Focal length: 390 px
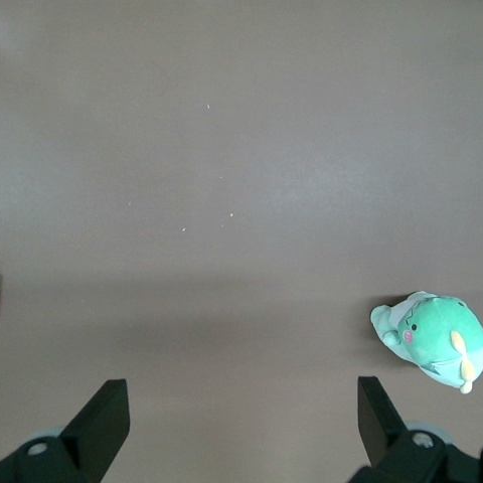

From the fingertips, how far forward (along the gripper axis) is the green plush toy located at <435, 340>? Roughly 30.0 cm.
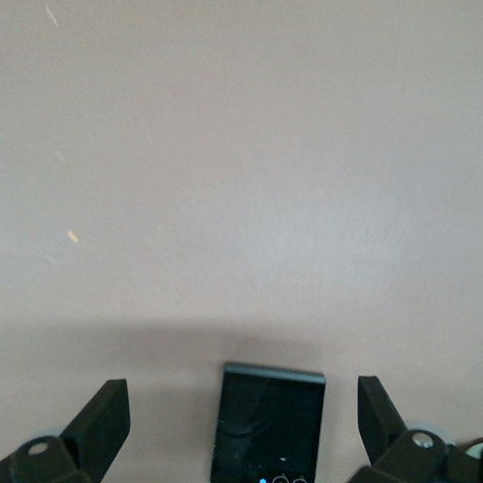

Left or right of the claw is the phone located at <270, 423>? Right.
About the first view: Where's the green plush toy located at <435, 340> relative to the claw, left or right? Right.
